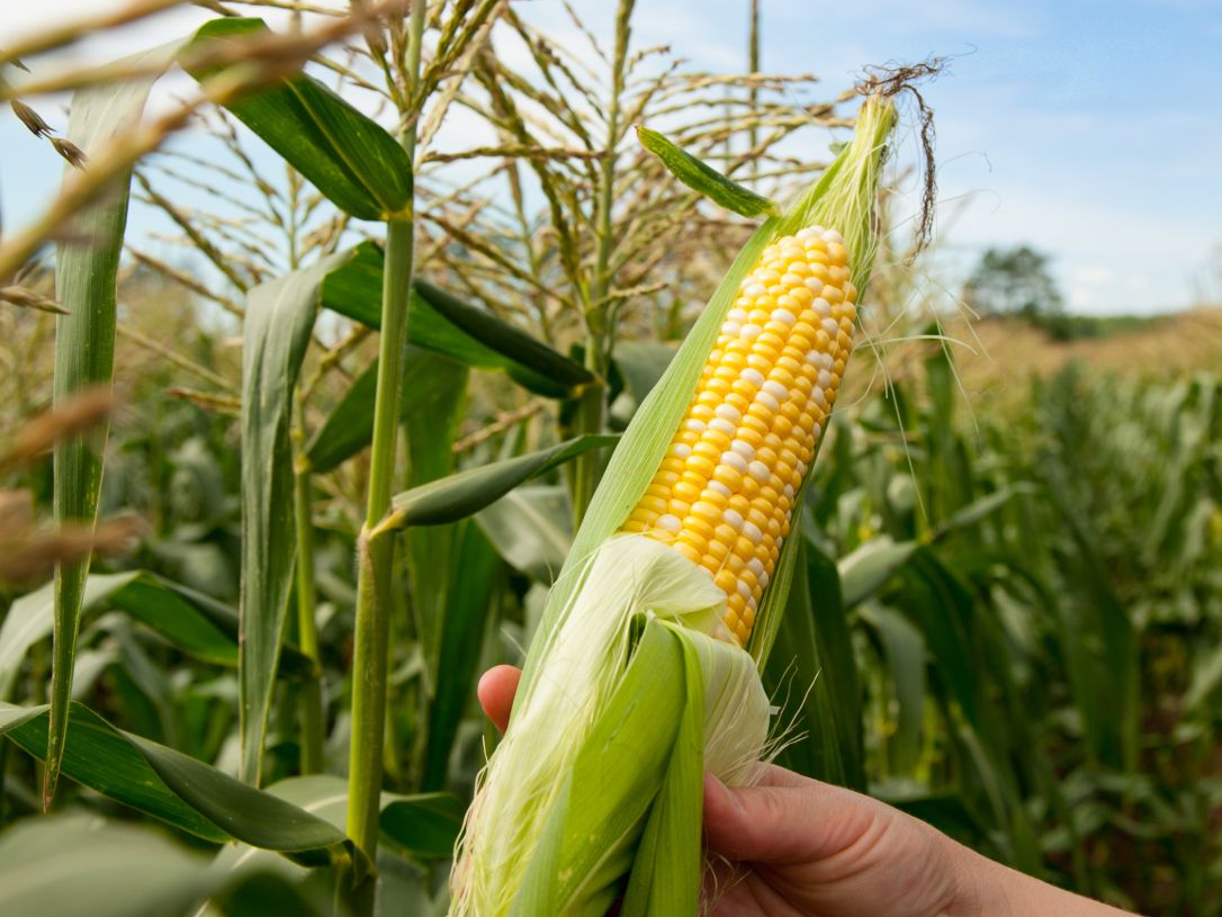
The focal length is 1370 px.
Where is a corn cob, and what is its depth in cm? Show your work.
Location: (756, 420)
Opposite edges: (720, 622), (819, 226)
Size in pixels = sqrt((819 - 720)**2 + (622 - 226)**2) = 408 px
True size ~ 12.5 cm
Distance from the camera = focal length * true size / size in pixels = 1370 * 12.5 / 408 = 42.0 cm
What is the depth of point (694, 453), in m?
0.41
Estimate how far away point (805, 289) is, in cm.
43.4
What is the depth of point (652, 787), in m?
0.36
